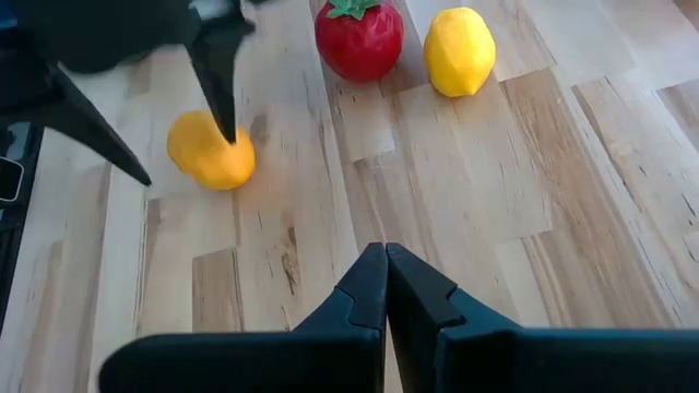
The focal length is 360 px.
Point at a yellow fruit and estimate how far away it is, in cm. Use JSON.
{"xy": [460, 43], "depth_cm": 23.4}
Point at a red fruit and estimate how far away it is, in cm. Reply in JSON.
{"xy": [360, 31], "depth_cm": 24.0}
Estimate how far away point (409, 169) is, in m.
0.260
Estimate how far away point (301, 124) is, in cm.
29.7
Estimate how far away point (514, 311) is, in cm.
21.0
